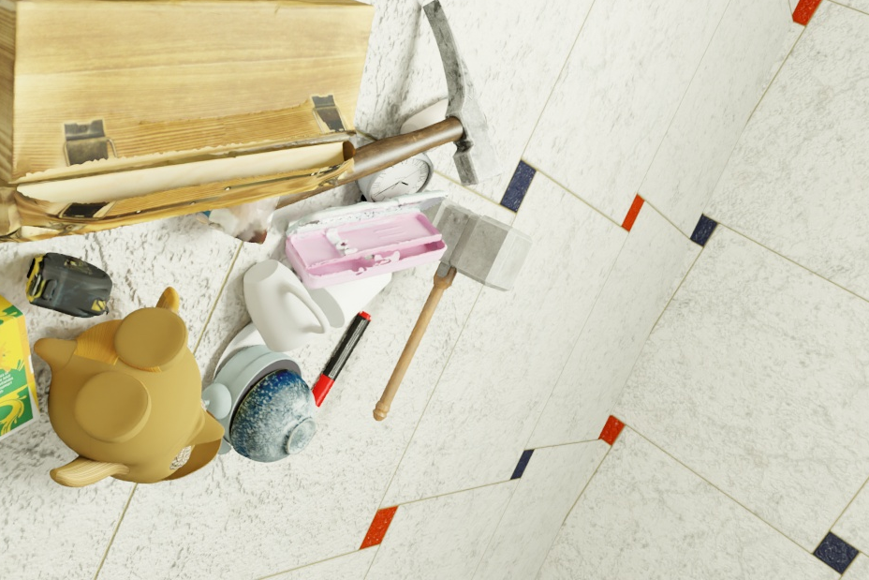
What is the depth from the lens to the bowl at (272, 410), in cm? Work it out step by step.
Opposite edges: (275, 370), (275, 461)
Physical size across the line of sight ≈ 10.5 cm
Size in the image = 461 - 370 = 91 px
Focal length ≈ 860 px
Depth = focal length * physical size / size in the image = 860 * 10.5 / 91 = 99.2 cm
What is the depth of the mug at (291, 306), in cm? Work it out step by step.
Opposite edges: (255, 263), (305, 344)
Physical size across the line of sight ≈ 10.6 cm
Size in the image = sqrt((305 - 255)^2 + (344 - 263)^2) = 95 px
Depth = focal length * physical size / size in the image = 860 * 10.6 / 95 = 96.0 cm
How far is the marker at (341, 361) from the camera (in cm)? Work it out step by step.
Opposite edges: (366, 311), (314, 400)
Physical size across the line of sight ≈ 14.2 cm
Size in the image = sqrt((366 - 314)^2 + (400 - 311)^2) = 103 px
Depth = focal length * physical size / size in the image = 860 * 14.2 / 103 = 118.6 cm
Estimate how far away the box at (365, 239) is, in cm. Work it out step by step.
Opposite edges: (287, 259), (438, 229)
Physical size across the line of sight ≈ 18.0 cm
Size in the image = sqrt((438 - 287)^2 + (259 - 229)^2) = 154 px
Depth = focal length * physical size / size in the image = 860 * 18.0 / 154 = 100.5 cm
